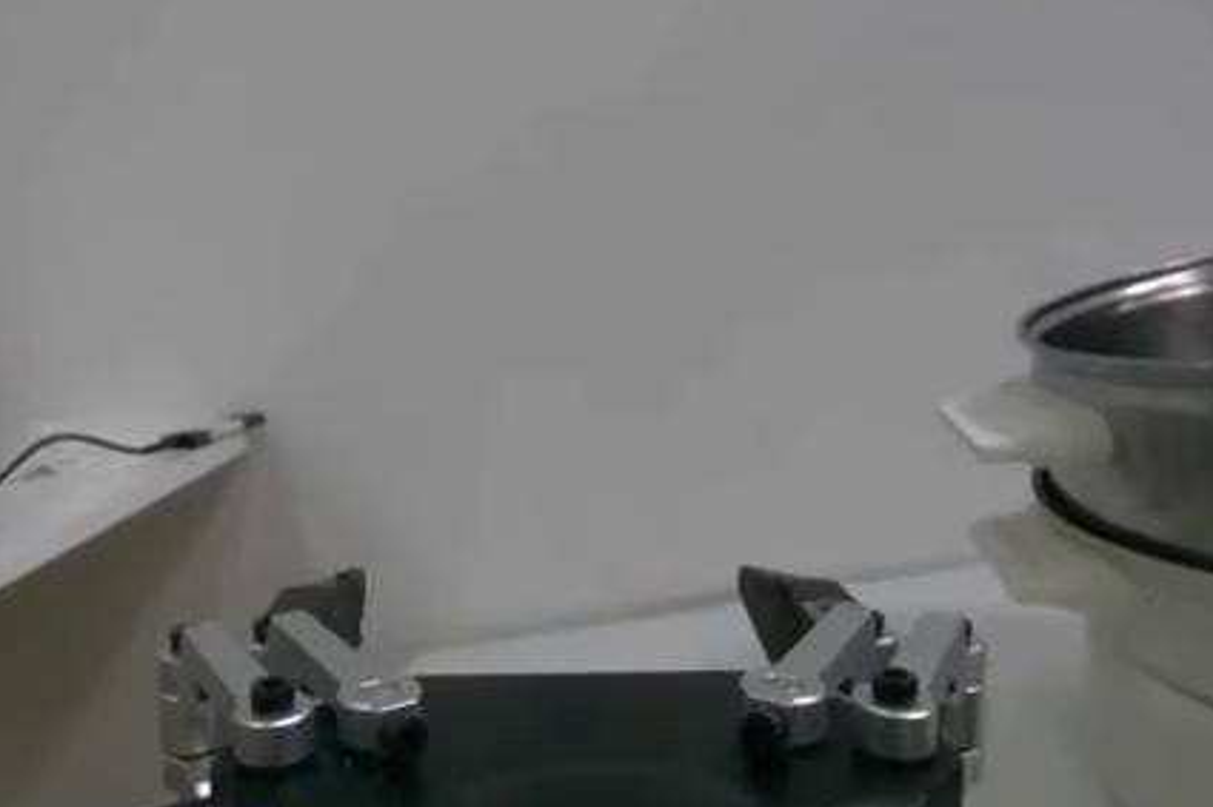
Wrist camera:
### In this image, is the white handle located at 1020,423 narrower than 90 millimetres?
Yes

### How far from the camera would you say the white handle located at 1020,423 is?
Approx. 14.4 inches

